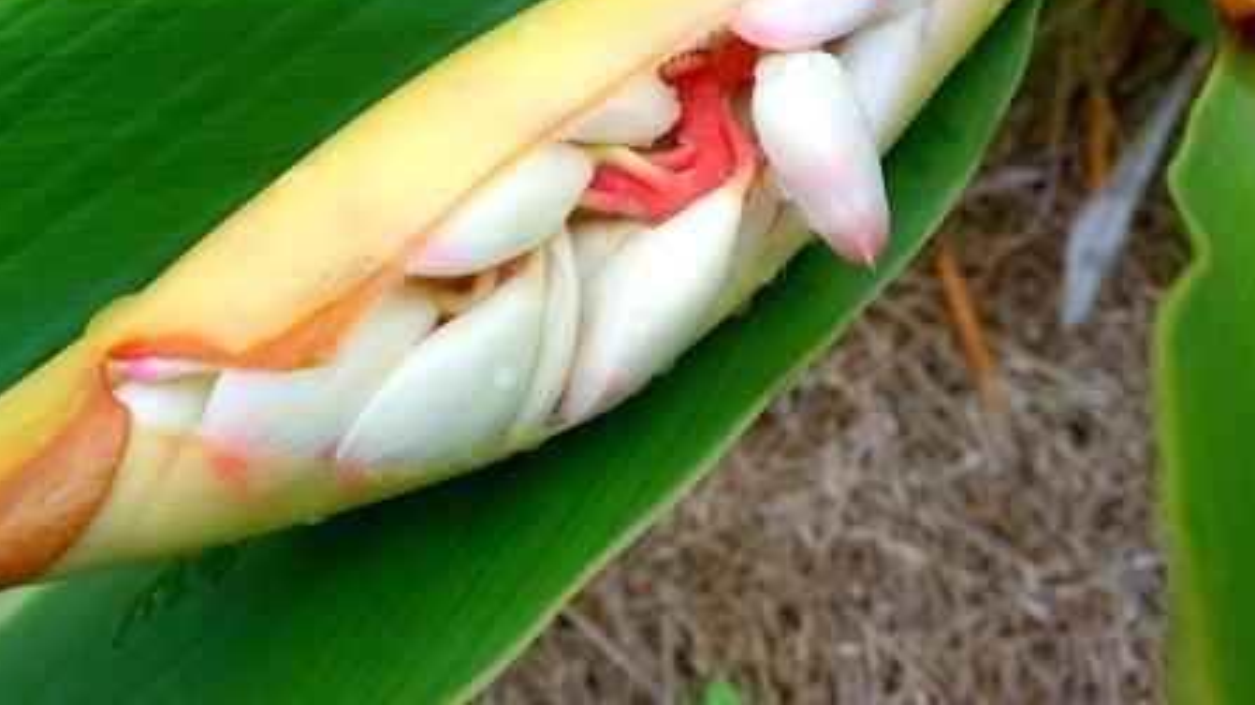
1. What's the camera depth reading for the yellow bract at [562, 80]?
roughly 314 millimetres
2. Report the longest visible dimension of the white flower bud at [652, 299].
roughly 31 millimetres
3. What width must the gripper clear to close on the white flower bud at [652, 299]?
roughly 17 millimetres
4. What is the distance between the camera and the white flower bud at [652, 299]?
roughly 319 millimetres
